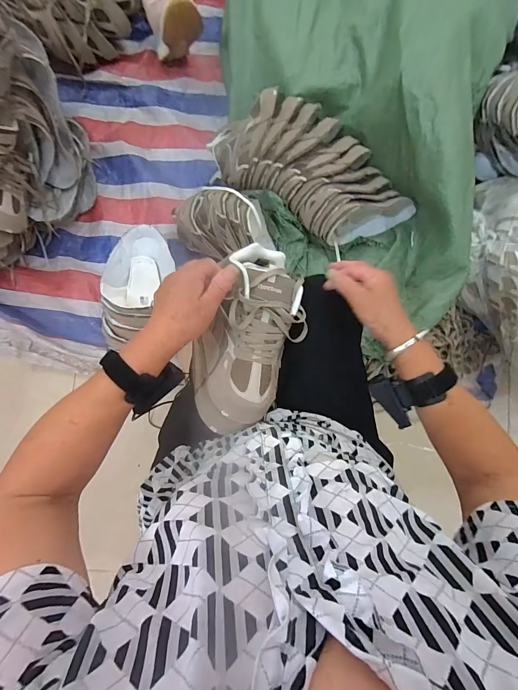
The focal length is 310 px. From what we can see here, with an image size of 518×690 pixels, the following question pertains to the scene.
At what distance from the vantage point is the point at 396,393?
15.40 inches

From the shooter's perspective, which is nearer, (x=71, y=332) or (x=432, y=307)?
(x=432, y=307)

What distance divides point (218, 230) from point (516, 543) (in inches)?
28.72

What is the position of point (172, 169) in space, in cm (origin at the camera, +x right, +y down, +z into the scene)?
(-24.5, -50.0, 86.8)

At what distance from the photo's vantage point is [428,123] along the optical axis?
617 mm

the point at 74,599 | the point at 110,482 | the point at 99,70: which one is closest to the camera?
the point at 74,599

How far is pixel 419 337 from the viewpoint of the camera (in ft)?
1.177

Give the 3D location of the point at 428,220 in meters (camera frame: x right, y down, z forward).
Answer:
(0.408, -0.300, 0.736)

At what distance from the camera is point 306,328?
0.440 metres

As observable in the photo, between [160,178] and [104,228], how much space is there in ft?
0.693

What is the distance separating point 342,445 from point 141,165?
90.0cm

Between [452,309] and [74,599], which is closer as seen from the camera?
[74,599]

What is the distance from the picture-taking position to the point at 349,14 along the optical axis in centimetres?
66.9

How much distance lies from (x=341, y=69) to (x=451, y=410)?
2.621 ft

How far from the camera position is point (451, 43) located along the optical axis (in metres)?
0.589

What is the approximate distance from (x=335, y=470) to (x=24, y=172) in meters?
0.867

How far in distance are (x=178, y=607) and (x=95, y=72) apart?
1248 millimetres

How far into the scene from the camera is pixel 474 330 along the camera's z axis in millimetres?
837

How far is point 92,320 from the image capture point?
32.14 inches

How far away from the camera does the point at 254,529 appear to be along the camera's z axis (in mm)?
241

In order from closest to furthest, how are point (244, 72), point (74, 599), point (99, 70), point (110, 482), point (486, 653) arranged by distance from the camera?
point (486, 653) < point (74, 599) < point (110, 482) < point (244, 72) < point (99, 70)

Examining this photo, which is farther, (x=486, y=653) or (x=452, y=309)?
(x=452, y=309)

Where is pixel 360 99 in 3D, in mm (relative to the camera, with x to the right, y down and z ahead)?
(237, -574, 714)
